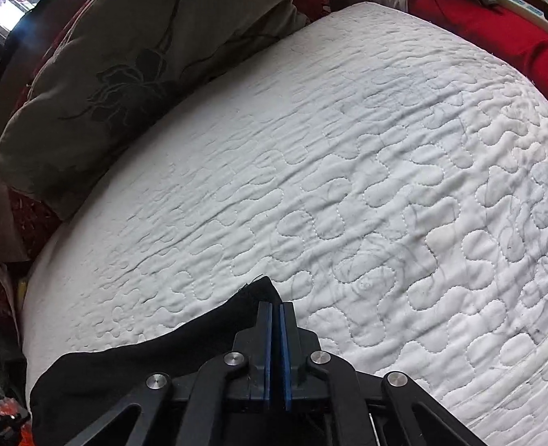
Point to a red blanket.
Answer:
[510,37]

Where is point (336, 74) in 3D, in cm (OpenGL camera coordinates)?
(5.8, 14.1, -20.2)

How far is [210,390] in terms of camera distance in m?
0.059

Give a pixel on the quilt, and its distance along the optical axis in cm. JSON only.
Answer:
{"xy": [388, 208], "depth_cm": 13.3}

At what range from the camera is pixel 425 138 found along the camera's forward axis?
0.453 ft

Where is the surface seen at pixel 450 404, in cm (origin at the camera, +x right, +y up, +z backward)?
(9.0, -8.8, -7.6)

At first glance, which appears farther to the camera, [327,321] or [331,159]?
[331,159]

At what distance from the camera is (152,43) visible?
0.252m

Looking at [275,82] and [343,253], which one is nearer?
[343,253]

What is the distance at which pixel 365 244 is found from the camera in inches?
5.20

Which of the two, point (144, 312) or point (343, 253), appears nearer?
point (343, 253)

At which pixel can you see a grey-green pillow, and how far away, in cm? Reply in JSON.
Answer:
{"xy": [123, 65], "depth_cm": 25.9}

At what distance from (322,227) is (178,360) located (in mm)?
134

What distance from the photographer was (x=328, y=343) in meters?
0.119

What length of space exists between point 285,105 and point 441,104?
0.135 metres

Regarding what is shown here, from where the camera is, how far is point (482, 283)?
94 mm

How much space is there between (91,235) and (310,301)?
1.086 feet

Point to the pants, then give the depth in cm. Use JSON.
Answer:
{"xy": [185, 351], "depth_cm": 14.9}

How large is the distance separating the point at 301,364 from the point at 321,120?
0.171 metres

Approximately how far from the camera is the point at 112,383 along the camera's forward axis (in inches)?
6.21

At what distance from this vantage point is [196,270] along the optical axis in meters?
0.176
